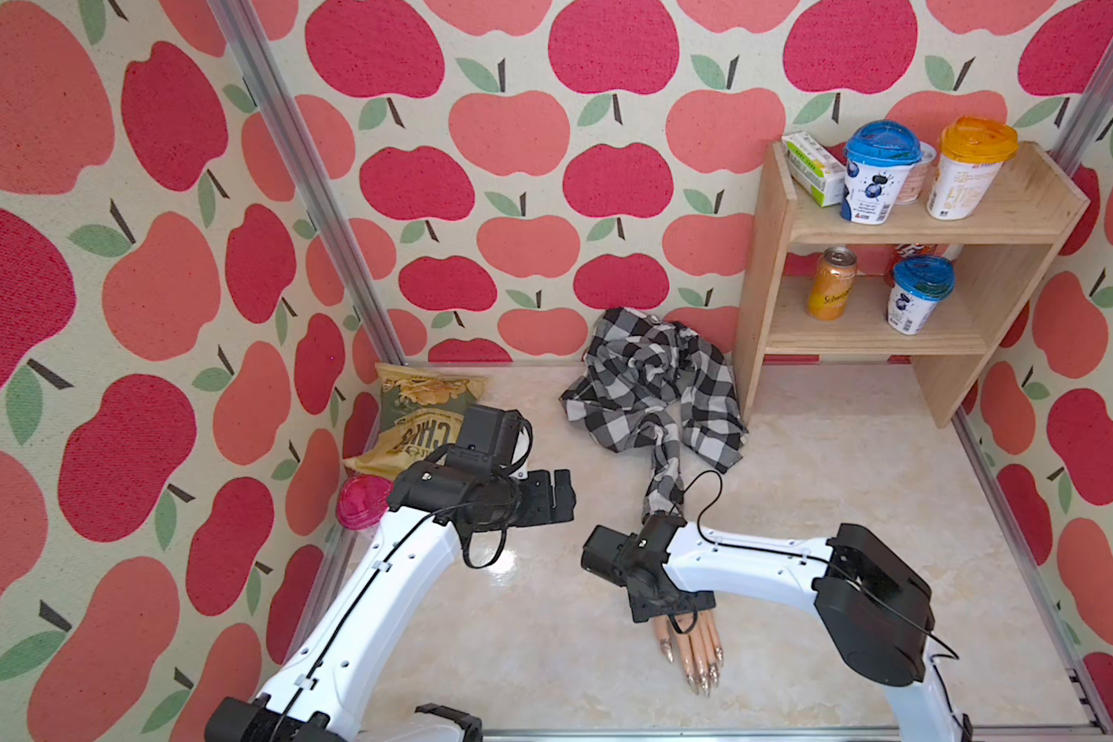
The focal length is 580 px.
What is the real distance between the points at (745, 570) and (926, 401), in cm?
79.2
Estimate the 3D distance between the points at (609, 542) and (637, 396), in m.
0.47
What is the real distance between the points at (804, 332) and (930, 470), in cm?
36.7
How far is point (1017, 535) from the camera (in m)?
1.04
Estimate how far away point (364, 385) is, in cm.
115.8
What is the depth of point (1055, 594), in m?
0.95
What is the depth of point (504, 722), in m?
0.81
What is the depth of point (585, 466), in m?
1.08
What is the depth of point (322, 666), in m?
0.42
